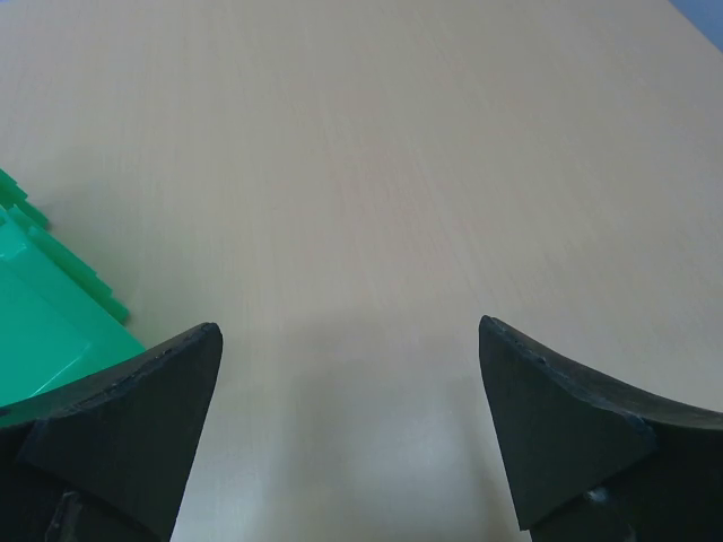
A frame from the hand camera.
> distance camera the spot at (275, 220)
0.242m
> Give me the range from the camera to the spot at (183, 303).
0.222m
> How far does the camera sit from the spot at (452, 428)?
0.179m
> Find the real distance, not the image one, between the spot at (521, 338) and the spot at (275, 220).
0.157m
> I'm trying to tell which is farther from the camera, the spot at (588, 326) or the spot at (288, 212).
The spot at (288, 212)
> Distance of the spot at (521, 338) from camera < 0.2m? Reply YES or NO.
YES
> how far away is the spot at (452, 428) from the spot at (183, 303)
0.141m
